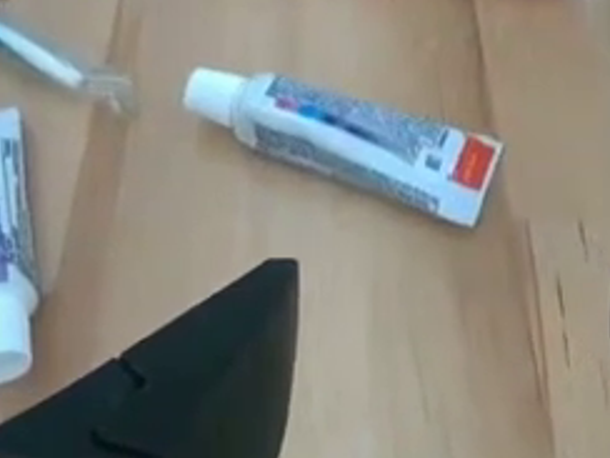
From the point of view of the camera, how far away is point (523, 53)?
11.09 inches

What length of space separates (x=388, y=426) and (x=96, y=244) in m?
0.107

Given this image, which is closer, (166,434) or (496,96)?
(166,434)

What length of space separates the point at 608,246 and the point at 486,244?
37 mm

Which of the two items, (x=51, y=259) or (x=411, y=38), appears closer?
(x=51, y=259)

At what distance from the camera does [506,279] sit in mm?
235

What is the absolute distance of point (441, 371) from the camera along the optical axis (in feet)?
0.733

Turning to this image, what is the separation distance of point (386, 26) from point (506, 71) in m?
0.049

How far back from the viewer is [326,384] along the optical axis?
8.91 inches

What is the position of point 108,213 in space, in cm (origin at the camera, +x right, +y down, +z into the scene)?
(-6.1, -0.5, 26.6)

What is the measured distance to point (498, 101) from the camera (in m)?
0.271

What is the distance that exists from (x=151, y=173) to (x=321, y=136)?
0.059 m

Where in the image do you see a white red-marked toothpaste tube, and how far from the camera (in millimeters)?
[346, 141], 251 millimeters

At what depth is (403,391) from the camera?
22.2 cm

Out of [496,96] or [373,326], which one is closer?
[373,326]

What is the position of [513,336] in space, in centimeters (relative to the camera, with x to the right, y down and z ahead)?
(5.9, 3.0, 22.6)

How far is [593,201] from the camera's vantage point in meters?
0.245

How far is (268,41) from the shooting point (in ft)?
0.982
